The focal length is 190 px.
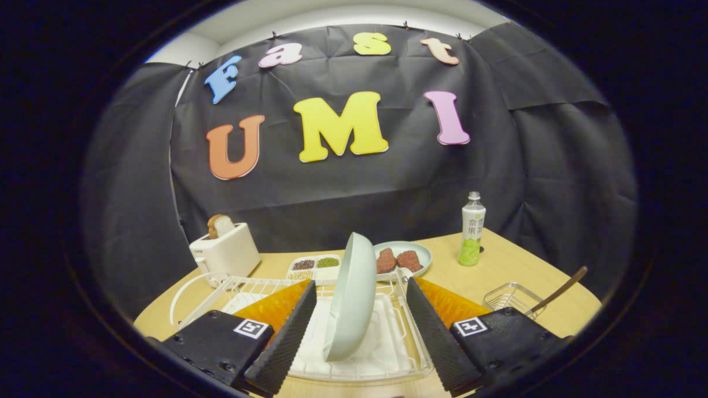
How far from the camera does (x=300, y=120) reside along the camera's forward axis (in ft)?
2.237

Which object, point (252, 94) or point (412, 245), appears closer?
point (412, 245)

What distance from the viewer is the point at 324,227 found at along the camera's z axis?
2.430 feet

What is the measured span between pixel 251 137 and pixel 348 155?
435mm

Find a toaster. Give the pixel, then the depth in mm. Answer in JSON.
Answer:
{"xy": [226, 252], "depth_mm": 403}

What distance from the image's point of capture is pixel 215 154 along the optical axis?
2.201 ft

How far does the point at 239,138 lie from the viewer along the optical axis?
0.674 metres

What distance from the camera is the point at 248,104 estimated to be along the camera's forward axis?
65.3 centimetres

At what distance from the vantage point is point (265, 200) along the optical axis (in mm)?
718

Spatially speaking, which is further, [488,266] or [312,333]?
[488,266]

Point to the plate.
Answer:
(351, 296)

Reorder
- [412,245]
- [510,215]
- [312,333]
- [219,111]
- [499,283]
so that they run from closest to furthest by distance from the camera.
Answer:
1. [312,333]
2. [499,283]
3. [412,245]
4. [219,111]
5. [510,215]

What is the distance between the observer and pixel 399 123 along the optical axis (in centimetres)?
69.6

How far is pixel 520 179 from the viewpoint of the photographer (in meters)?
0.693

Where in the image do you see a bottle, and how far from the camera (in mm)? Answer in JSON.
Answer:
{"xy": [471, 228], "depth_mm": 393}

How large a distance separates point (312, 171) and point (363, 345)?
2.167 ft

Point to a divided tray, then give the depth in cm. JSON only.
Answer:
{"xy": [315, 267], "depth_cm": 51.7}

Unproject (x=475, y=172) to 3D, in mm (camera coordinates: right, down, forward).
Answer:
(557, -147, 723)

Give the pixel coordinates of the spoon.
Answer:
(560,291)

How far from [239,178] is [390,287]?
29.31 inches

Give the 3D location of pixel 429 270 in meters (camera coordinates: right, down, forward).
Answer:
(0.201, 0.218, 0.439)

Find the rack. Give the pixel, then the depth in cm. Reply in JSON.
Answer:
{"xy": [229, 293], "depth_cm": 36.4}

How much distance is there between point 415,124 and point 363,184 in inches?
14.46
